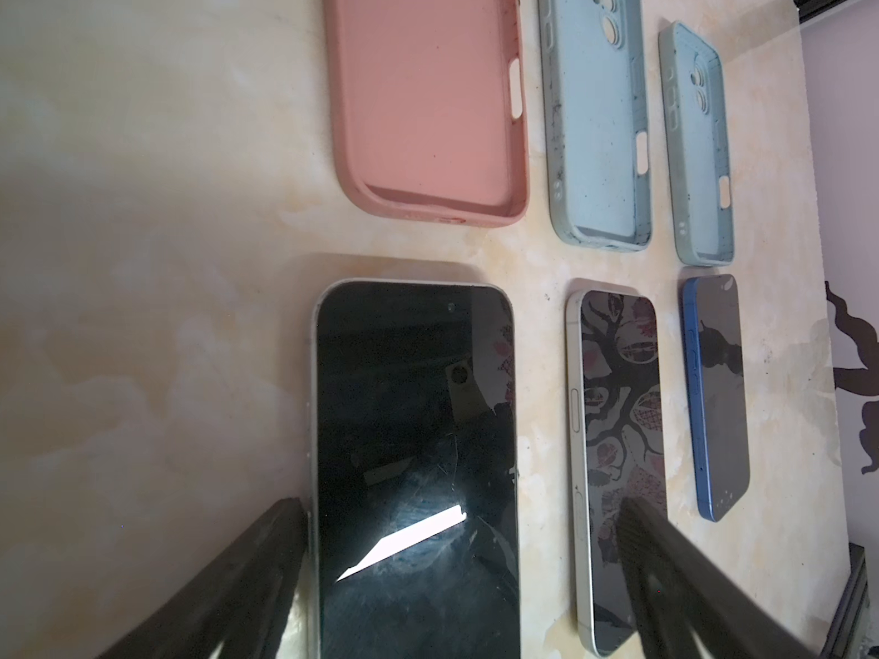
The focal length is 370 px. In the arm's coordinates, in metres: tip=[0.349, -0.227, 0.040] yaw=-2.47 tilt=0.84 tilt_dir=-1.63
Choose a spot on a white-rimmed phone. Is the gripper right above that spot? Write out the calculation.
White-rimmed phone: at (413, 379)
Where the gripper would land: (416, 498)
Error right in the picture ~ -0.001 m
Error up in the picture ~ 0.033 m
Picture right, in the arm's axes = (cos(yaw), sin(yaw)) = (cos(-2.47), sin(-2.47)) = (-0.783, -0.622)
Picture up, in the arm's axes = (-sin(yaw), cos(yaw)) = (0.622, -0.783)
Move = error right * picture right + error up * picture up = -0.001 * (-0.783, -0.622) + 0.033 * (0.622, -0.783) = (0.021, -0.025) m
Goal = tip + move = (0.349, -0.227) + (0.021, -0.025) = (0.370, -0.252) m
Distance to move = sqrt(0.021**2 + (-0.025)**2) = 0.033 m
Lined up (within 0.02 m)? 0.033 >= 0.02, so no
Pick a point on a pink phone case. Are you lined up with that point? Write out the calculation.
Pink phone case: at (424, 50)
Where the gripper would land: (416, 498)
Error right in the picture ~ 0.004 m
Error up in the picture ~ 0.139 m
Picture right, in the arm's axes = (cos(yaw), sin(yaw)) = (cos(-2.47), sin(-2.47)) = (-0.783, -0.622)
Picture up, in the arm's axes = (-sin(yaw), cos(yaw)) = (0.622, -0.783)
Move = error right * picture right + error up * picture up = 0.004 * (-0.783, -0.622) + 0.139 * (0.622, -0.783) = (0.083, -0.111) m
Goal = tip + move = (0.349, -0.227) + (0.083, -0.111) = (0.432, -0.338) m
Distance to move = sqrt(0.083**2 + (-0.111)**2) = 0.139 m
Lined up (within 0.02 m)? 0.139 >= 0.02, so no
